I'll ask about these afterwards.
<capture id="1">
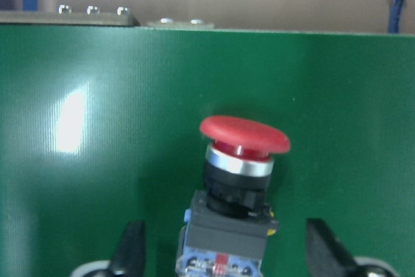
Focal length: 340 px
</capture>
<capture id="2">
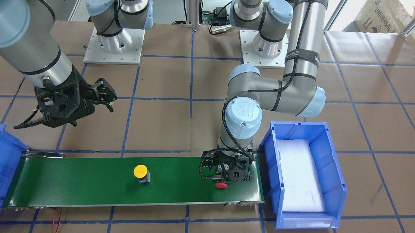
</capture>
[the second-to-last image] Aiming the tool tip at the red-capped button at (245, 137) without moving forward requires 0.8 centimetres right and 4.8 centimetres up.
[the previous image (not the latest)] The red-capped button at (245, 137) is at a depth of 14.7 centimetres.
